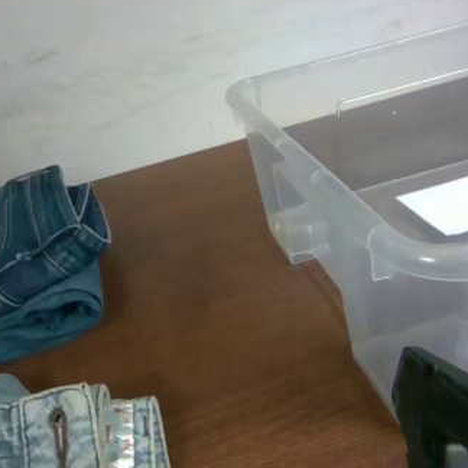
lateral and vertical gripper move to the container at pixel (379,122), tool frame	Right 18.5 cm and down 4.1 cm.
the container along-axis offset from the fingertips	33.8 cm.
